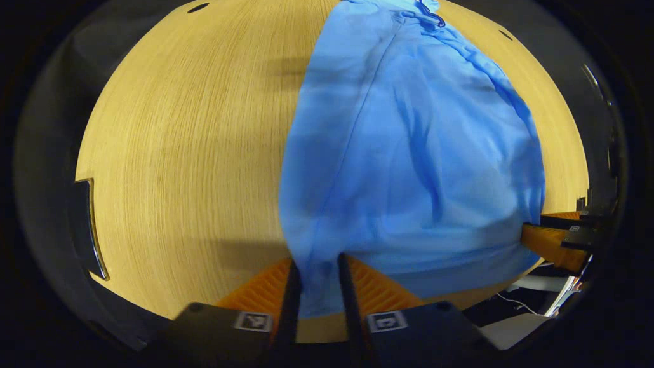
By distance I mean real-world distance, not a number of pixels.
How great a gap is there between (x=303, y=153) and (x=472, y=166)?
146 millimetres

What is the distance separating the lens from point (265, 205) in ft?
0.478

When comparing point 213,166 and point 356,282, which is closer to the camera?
point 356,282

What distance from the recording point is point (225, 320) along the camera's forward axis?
6.3 cm

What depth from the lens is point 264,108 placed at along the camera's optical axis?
15.6 cm

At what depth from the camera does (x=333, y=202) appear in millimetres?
143

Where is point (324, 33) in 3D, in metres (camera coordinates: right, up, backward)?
(-0.001, 0.195, -0.172)

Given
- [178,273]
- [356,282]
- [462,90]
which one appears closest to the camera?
[356,282]

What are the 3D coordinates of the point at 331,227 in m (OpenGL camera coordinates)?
(0.003, -0.035, -0.141)

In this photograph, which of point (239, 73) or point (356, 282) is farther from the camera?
point (239, 73)

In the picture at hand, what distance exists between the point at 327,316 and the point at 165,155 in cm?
21.9

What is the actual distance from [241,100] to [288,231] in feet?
0.438

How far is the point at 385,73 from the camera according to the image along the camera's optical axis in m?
0.157

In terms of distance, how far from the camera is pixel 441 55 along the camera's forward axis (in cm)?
16.6

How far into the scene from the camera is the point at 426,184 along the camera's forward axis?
14.6 centimetres

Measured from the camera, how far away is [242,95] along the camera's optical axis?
158 mm

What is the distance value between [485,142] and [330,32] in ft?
0.702

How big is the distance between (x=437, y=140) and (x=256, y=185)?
0.498 feet

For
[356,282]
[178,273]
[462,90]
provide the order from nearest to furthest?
[356,282] < [178,273] < [462,90]

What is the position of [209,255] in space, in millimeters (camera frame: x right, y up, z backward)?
(-96, -68, -138)

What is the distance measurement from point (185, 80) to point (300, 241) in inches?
9.07

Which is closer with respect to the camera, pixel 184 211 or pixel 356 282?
pixel 356 282

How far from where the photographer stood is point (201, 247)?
0.454 feet
